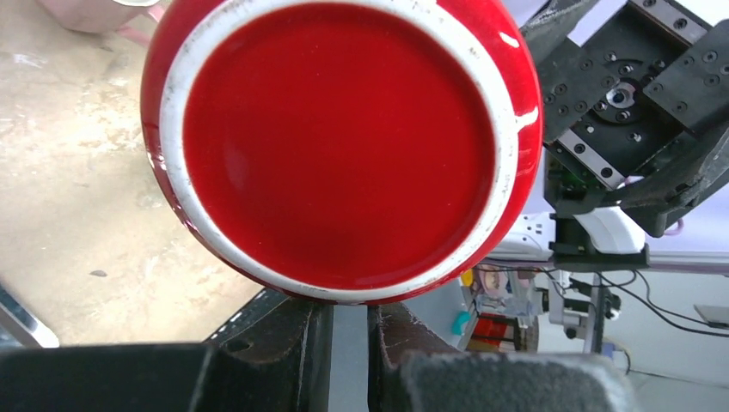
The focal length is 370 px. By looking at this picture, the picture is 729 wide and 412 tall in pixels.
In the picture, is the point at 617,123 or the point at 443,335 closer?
the point at 617,123

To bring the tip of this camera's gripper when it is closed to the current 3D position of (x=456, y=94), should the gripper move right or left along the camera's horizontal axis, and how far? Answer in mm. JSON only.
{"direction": "right", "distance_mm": 25}

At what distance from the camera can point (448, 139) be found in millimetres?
78

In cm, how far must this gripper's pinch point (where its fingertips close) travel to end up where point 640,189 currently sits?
14.9

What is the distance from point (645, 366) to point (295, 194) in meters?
3.263

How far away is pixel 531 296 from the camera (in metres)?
1.188

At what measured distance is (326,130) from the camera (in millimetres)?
79

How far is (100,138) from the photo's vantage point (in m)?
0.378

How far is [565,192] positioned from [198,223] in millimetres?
332

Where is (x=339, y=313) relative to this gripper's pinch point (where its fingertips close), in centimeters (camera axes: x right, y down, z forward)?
(-4.7, 15.8, 49.6)

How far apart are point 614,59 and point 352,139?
207mm

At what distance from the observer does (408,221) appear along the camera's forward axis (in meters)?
0.086

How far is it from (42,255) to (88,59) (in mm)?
199

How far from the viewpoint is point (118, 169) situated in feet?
1.281

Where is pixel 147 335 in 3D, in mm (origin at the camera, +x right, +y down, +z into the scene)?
(-249, 141, 407)

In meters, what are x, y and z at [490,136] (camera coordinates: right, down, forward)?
(0.024, -0.015, 0.075)

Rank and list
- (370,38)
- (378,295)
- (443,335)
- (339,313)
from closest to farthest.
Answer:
(370,38), (378,295), (339,313), (443,335)

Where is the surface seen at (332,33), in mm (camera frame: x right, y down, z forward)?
(-7, -34, 71)

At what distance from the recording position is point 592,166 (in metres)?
0.215

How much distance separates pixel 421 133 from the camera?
0.078 metres

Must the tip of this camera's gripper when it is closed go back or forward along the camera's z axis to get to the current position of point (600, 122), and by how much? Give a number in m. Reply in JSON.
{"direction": "forward", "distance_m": 0.071}

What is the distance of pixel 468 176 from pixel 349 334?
63.1 centimetres

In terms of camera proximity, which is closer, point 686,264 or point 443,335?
point 686,264

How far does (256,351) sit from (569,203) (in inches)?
13.35

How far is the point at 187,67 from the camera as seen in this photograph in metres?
0.071

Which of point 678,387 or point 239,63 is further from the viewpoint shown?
point 678,387

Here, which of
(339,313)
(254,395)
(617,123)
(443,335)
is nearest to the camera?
(254,395)
